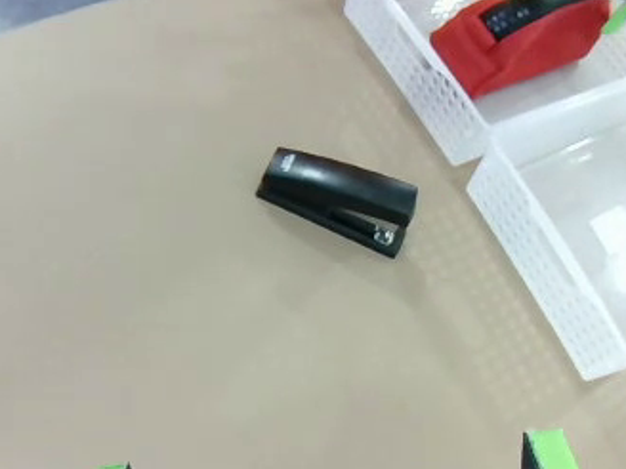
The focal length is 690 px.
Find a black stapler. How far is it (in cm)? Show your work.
Position in the image: (361, 204)
Edge pixels: (270, 165), (406, 223)
Size in pixels = sqrt((406 - 270)^2 + (223 - 165)^2) = 148 px
Actual size: about 10.9 cm
Depth = focal length * actual size / size in pixels = 690 * 10.9 / 148 = 50.8 cm
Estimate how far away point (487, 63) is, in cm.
56.4
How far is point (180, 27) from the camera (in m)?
0.592
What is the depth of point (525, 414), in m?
0.501
